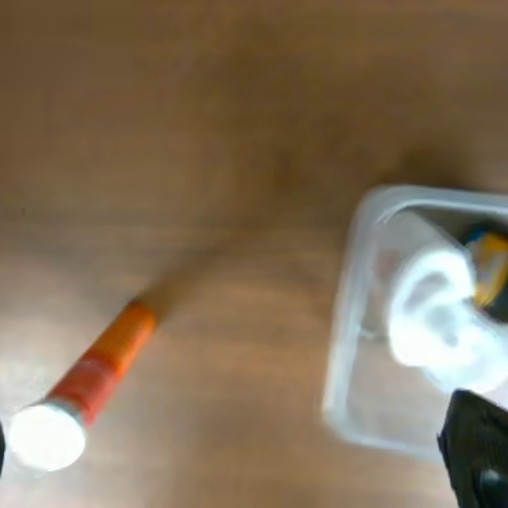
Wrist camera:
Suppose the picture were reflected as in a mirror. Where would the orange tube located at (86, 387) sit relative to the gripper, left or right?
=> right
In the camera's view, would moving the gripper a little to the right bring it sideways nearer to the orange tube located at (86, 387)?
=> no
